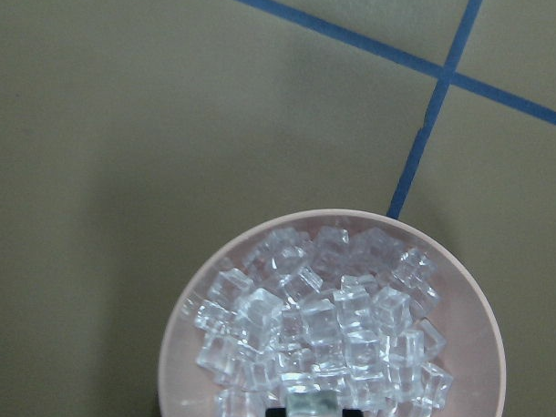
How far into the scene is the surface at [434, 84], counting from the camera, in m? about 0.35m
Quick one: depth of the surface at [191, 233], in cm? about 34cm
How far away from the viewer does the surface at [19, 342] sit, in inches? about 13in
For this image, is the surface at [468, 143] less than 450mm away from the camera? yes
